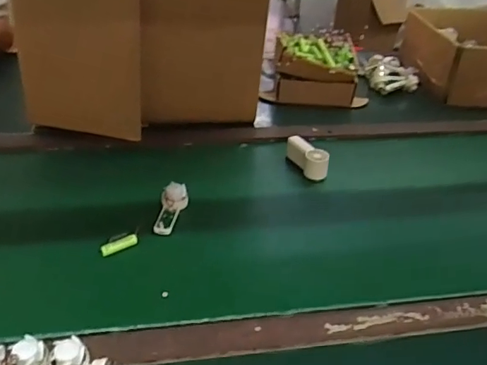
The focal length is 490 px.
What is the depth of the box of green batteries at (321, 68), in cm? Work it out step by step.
Edges: (275, 67), (357, 67)
Real span ≈ 17.7 cm
Span in pixels = 357 − 275 = 82 px
Depth = focal length × real span ÷ span in pixels = 490 × 17.7 ÷ 82 = 105.8 cm
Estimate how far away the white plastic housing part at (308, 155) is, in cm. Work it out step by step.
Edges: (286, 147), (328, 170)
Real span ≈ 8.3 cm
Span in pixels = √((328 − 286)² + (170 − 147)²) = 48 px
Depth = focal length × real span ÷ span in pixels = 490 × 8.3 ÷ 48 = 84.7 cm
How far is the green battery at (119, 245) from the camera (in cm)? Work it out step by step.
Edges: (100, 252), (137, 237)
Real span ≈ 5.4 cm
Span in pixels = √((137 − 100)² + (252 − 237)²) = 40 px
Depth = focal length × real span ÷ span in pixels = 490 × 5.4 ÷ 40 = 66.2 cm
